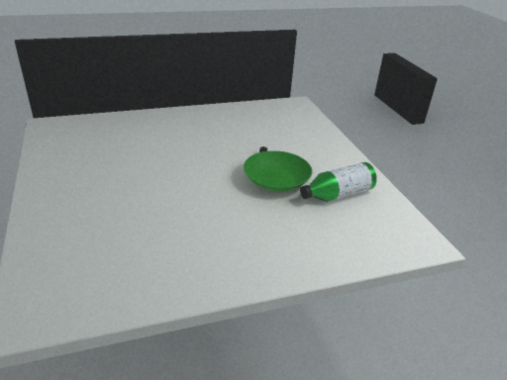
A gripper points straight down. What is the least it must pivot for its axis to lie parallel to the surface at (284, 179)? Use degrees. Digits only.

90

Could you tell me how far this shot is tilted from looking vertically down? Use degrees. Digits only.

55

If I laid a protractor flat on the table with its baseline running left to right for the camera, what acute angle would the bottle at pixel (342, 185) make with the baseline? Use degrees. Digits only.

27

